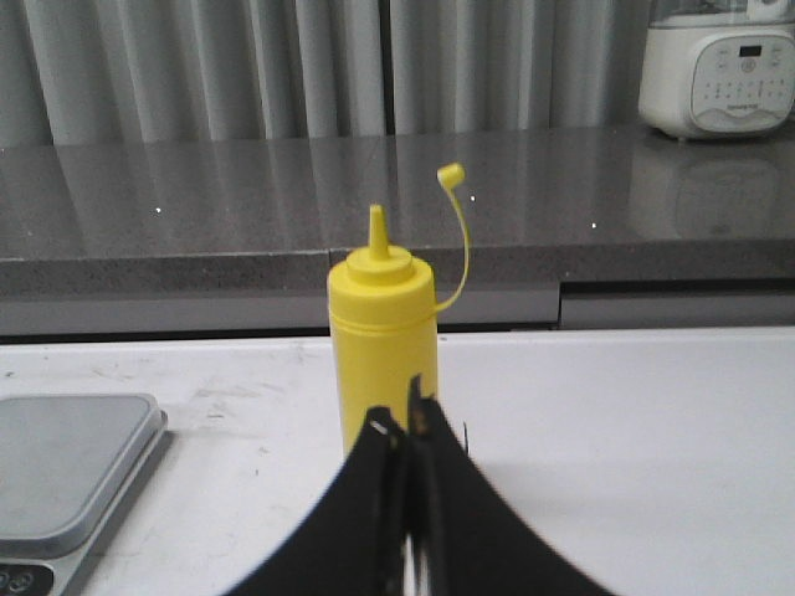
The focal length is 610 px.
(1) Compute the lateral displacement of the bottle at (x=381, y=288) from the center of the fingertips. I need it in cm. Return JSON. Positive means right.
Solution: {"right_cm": -1.1}
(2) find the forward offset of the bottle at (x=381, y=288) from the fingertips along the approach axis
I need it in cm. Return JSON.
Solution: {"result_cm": 20.6}
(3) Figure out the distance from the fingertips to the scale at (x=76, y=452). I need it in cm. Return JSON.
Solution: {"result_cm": 38.1}
